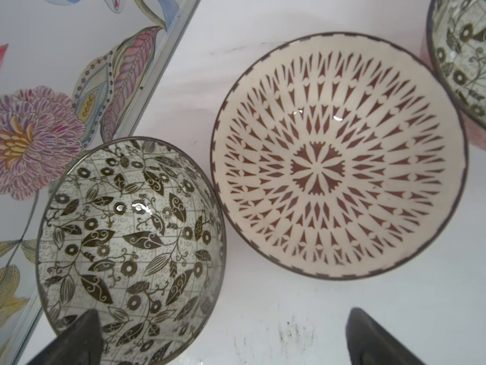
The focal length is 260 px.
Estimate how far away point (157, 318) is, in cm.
16.0
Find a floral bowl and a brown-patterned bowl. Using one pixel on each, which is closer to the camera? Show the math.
Floral bowl: pixel (131, 249), depth ≈ 18.8 cm
Brown-patterned bowl: pixel (338, 143), depth ≈ 16.2 cm
Compare the depths: 16.2 < 18.8
Closer: brown-patterned bowl
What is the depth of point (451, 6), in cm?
14.1
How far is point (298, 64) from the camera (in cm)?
14.3
